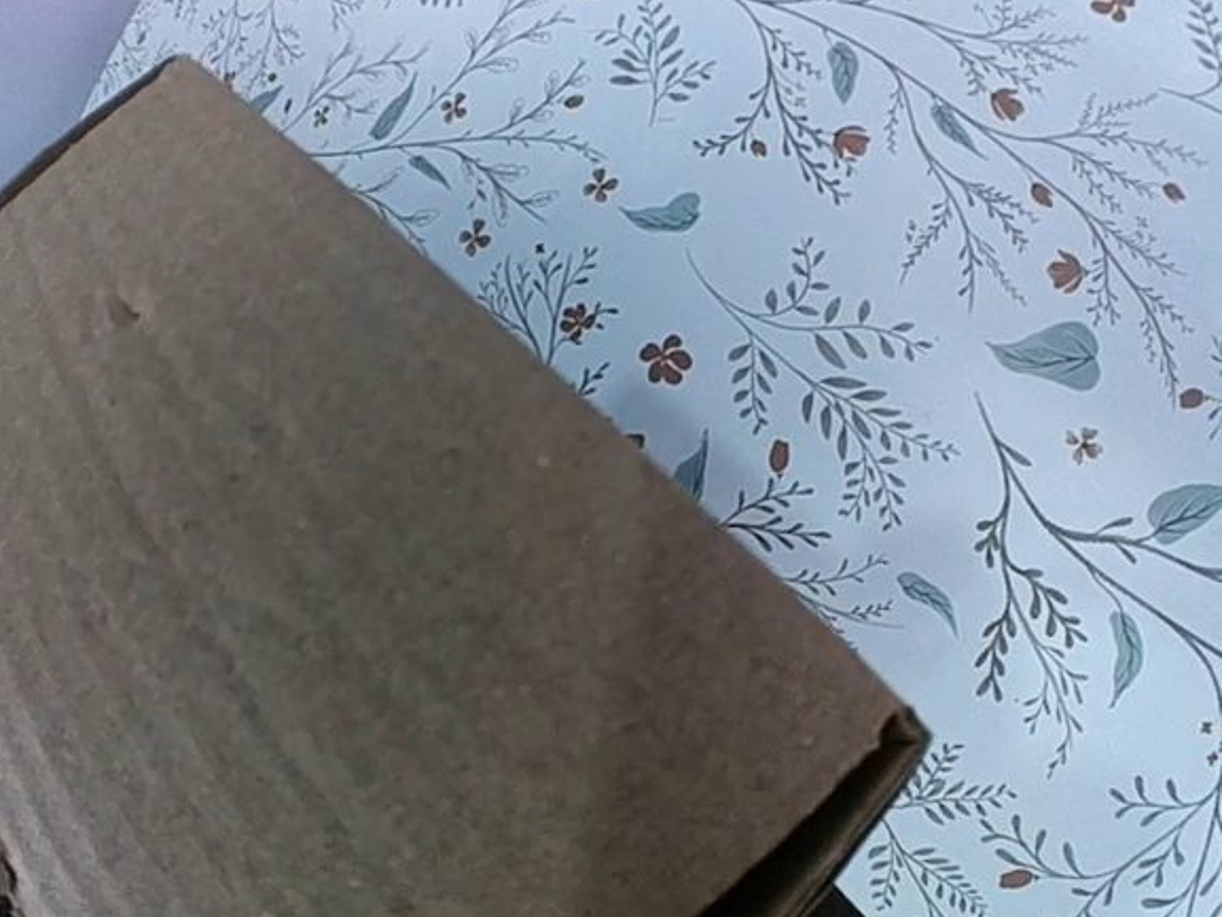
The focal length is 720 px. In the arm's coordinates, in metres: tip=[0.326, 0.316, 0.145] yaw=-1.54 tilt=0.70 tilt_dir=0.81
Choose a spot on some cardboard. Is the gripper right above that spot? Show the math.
Cardboard: at (339, 657)
Going straight down, the gripper lands at: (776, 644)
Error right in the picture ≈ 0.013 m (measured in the arm's xy plane; from this camera angle, the point appears left of the landing spot)
Error up in the picture ≈ 0.038 m
Picture right, in the arm's axes = (cos(yaw), sin(yaw)) = (cos(-1.54), sin(-1.54)) = (0.031, -1.000)
Picture up, in the arm's axes = (-sin(yaw), cos(yaw)) = (1.000, 0.031)
Move = error right × picture right + error up × picture up = 0.013 × (0.031, -1.000) + 0.038 × (1.000, 0.031) = (0.038, -0.012) m
Goal = tip + move = (0.326, 0.316) + (0.038, -0.012) = (0.364, 0.304) m
Length of the move = √(0.038² + (-0.012)²) = 0.040 m
Lined up (within 0.02 m)? 0.040 ≥ 0.02, so no
